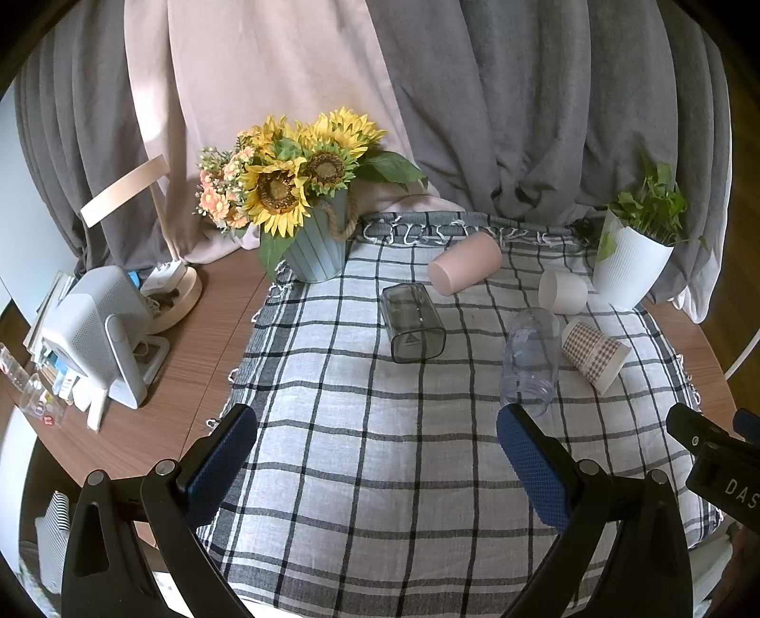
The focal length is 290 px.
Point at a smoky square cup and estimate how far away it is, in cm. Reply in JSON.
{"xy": [412, 322], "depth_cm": 40.8}
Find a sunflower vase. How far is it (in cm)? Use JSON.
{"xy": [315, 247], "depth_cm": 43.0}
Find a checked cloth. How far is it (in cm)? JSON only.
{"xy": [380, 457], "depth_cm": 28.3}
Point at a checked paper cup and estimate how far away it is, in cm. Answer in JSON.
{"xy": [595, 357], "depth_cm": 28.0}
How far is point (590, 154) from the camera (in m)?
0.39
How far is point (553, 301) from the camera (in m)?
0.37
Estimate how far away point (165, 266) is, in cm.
48.7
